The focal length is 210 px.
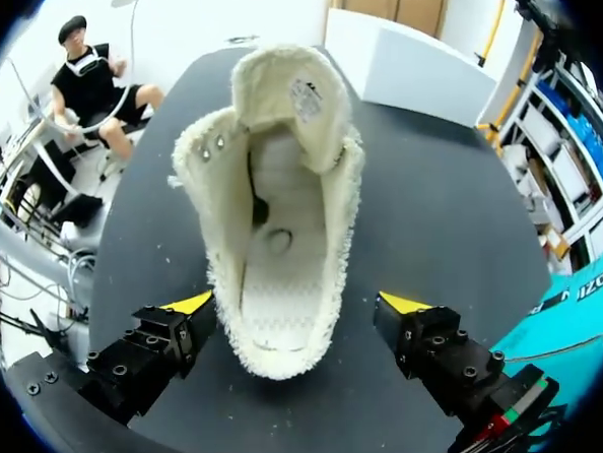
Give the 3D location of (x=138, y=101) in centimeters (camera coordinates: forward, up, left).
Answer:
(79.2, 70.2, 91.7)

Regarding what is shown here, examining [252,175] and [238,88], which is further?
[252,175]

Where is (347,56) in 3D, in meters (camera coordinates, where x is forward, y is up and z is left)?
(0.328, 0.343, -0.096)

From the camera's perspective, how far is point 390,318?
0.290 ft

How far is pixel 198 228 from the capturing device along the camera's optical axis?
7.06 inches

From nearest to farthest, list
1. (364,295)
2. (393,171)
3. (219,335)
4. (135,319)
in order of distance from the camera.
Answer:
(135,319) < (219,335) < (364,295) < (393,171)

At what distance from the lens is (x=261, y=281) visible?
15.3 centimetres

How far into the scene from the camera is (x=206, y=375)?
123mm

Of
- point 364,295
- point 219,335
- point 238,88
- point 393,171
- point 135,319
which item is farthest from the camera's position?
point 393,171

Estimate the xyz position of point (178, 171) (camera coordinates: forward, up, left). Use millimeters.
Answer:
(93, 28, 62)

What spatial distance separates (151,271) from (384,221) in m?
0.221

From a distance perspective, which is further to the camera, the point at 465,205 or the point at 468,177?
the point at 468,177

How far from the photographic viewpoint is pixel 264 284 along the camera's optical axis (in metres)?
0.152

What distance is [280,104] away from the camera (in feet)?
0.426

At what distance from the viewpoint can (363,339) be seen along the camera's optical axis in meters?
0.145

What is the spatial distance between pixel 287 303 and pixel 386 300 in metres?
0.073

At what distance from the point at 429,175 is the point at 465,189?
2.56 inches

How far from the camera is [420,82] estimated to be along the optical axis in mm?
262

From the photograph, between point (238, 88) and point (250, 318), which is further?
point (250, 318)

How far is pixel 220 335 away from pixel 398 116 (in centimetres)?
37.9

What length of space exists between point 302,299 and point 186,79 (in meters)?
0.492

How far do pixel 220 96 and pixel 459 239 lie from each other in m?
0.399

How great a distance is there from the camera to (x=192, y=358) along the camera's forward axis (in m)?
0.076
